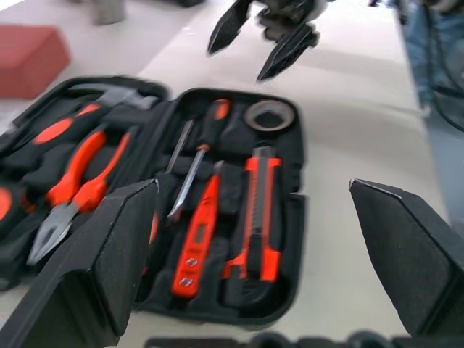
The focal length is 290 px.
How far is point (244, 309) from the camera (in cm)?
18.5
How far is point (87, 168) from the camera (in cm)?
25.9
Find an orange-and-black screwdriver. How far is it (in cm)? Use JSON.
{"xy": [257, 238], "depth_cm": 21.5}
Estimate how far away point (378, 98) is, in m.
0.390
